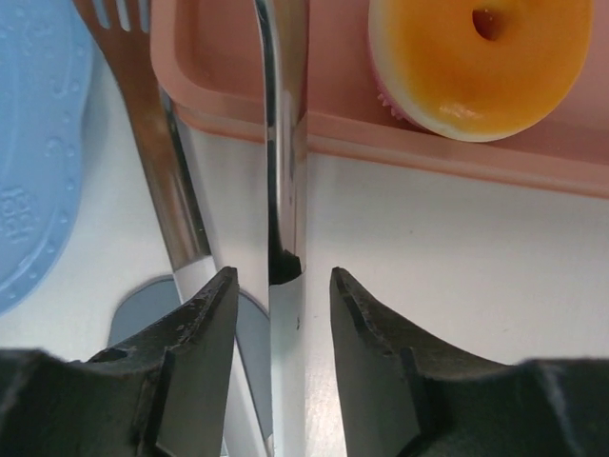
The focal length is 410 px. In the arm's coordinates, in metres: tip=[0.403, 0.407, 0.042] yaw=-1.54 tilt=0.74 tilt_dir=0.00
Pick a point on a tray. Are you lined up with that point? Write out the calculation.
Tray: pixel (606, 149)
Spot straight below the gripper: (284, 274)
Error right in the picture ~ 0.122 m
Error up in the picture ~ 0.045 m
Picture right, in the arm's axes = (cos(yaw), sin(yaw)) = (cos(-1.54), sin(-1.54)) = (0.031, -1.000)
Picture up, in the arm's axes = (-sin(yaw), cos(yaw)) = (1.000, 0.031)
Move = error right * picture right + error up * picture up = 0.122 * (0.031, -1.000) + 0.045 * (1.000, 0.031) = (0.049, -0.121) m
New position = tip + move = (0.403, 0.407) + (0.049, -0.121) = (0.452, 0.286) m
Length of the move = sqrt(0.049**2 + (-0.121)**2) = 0.131 m
Lined up (within 0.02 m)? 0.131 >= 0.02, so no
